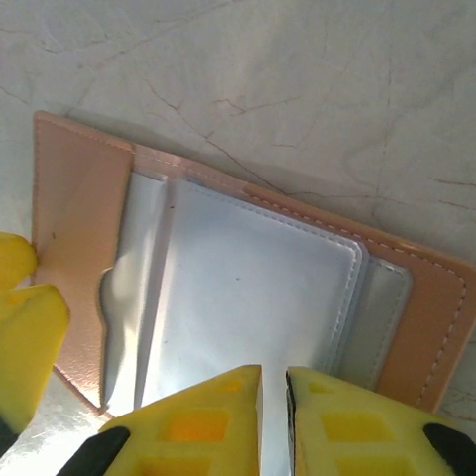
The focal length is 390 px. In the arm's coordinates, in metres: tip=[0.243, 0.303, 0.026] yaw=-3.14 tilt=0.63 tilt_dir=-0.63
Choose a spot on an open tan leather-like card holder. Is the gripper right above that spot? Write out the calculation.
Open tan leather-like card holder: at (253, 288)
Spot straight below the gripper: (302, 363)
Gap right in the picture ≈ -0.014 m
Gap up in the picture ≈ 0.019 m
Picture right, in the arm's axes = (cos(yaw), sin(yaw)) = (cos(-3.14), sin(-3.14)) = (-1.000, -0.002)
Picture up, in the arm's axes = (-sin(yaw), cos(yaw)) = (0.002, -1.000)
Move = gap right · picture right + gap up · picture up = -0.014 · (-1.000, -0.002) + 0.019 · (0.002, -1.000) = (0.014, -0.019) m
Target = tip + move = (0.243, 0.303) + (0.014, -0.019) = (0.257, 0.284) m
Distance to move = √(0.014² + (-0.019)²) = 0.024 m
Lined up (within 0.02 m)? 0.024 ≥ 0.02, so no
